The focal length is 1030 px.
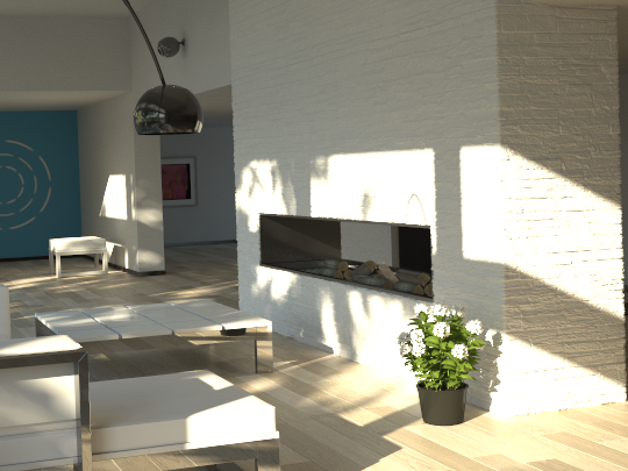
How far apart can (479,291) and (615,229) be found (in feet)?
2.42

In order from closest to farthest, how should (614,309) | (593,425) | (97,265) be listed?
(593,425) → (614,309) → (97,265)

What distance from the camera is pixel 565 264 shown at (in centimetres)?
510

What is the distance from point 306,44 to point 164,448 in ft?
12.9

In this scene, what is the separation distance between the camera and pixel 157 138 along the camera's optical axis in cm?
1211

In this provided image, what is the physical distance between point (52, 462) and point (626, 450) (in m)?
2.38

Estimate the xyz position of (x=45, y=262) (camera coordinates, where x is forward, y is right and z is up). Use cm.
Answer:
(1452, -383, -39)

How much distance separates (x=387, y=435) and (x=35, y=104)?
10.1 metres

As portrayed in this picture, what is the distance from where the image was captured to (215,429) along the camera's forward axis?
3.60 m

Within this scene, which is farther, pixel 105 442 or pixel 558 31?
pixel 558 31

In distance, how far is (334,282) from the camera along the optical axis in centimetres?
669

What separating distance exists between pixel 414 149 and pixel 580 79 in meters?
0.97

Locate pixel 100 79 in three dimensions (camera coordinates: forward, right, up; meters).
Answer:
(11.80, -2.48, 1.81)

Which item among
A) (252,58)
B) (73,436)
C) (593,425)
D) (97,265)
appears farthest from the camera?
(97,265)

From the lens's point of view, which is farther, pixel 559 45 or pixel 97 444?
pixel 559 45

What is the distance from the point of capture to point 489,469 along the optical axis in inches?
164

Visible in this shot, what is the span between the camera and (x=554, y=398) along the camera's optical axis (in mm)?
5095

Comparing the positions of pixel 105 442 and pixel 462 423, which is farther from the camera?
pixel 462 423

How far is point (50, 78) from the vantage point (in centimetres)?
1157

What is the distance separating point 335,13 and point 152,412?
3533 mm

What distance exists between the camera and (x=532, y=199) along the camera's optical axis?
16.4 ft

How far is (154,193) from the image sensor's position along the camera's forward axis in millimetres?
12123

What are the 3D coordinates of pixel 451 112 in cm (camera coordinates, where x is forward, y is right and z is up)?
(526, 69, 62)
